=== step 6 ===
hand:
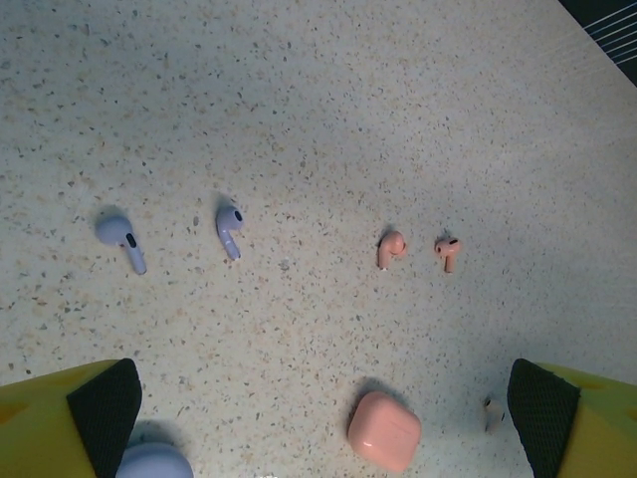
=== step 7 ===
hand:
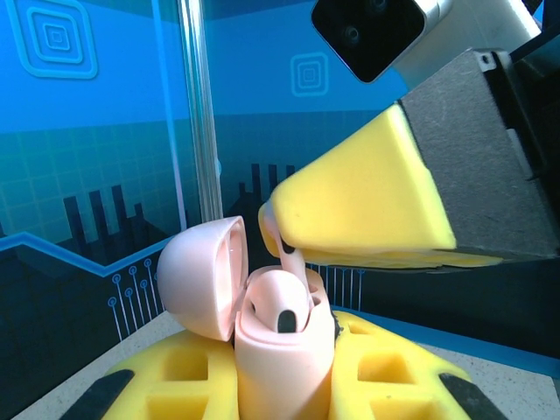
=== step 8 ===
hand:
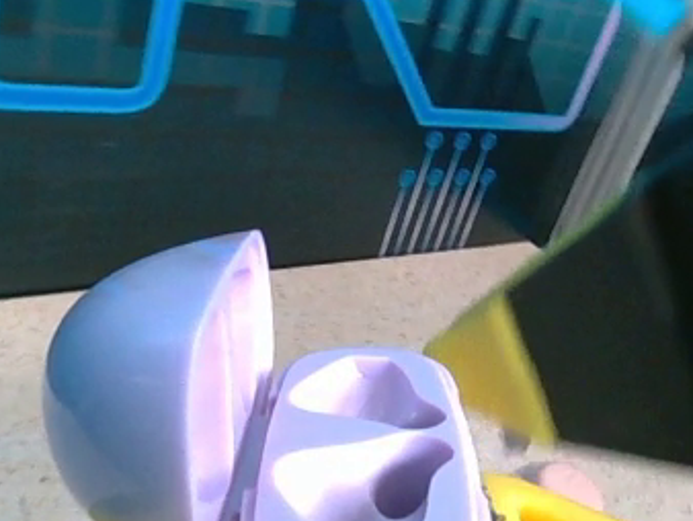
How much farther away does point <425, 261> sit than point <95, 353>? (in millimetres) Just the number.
736

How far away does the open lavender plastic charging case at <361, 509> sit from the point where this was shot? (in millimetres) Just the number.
73

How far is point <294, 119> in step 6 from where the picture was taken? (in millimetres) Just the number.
268

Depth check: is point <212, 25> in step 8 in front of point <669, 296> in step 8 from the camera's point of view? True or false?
false

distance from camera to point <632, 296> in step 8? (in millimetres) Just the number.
159

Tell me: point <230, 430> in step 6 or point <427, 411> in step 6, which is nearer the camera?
point <230, 430> in step 6

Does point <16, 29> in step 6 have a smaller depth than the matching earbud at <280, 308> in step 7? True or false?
false

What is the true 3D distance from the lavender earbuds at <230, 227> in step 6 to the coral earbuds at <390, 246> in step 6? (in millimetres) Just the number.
129

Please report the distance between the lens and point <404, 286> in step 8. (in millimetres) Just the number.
743

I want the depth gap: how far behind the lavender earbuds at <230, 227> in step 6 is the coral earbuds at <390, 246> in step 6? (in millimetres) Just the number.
70

